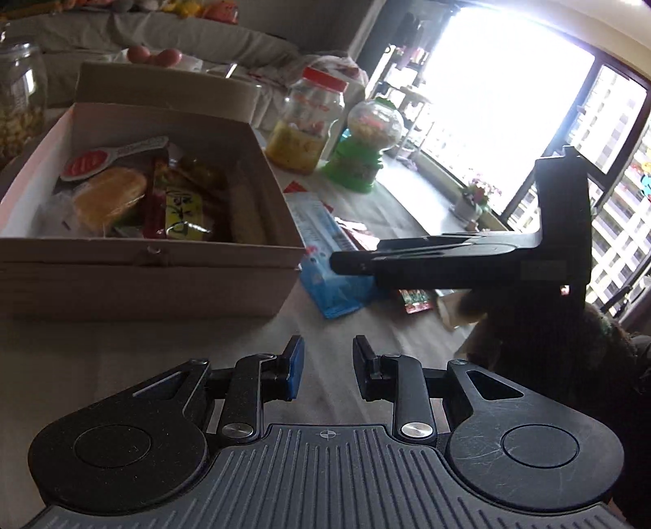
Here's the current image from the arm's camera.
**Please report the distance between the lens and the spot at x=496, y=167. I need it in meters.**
About 2.544 m.

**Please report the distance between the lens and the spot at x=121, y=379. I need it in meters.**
About 0.134 m.

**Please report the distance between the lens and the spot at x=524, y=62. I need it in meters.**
About 1.976 m.

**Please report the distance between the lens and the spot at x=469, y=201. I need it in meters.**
About 2.486 m.

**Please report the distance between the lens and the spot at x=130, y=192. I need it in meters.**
About 0.193 m.

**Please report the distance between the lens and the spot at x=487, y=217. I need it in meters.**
About 2.566 m.

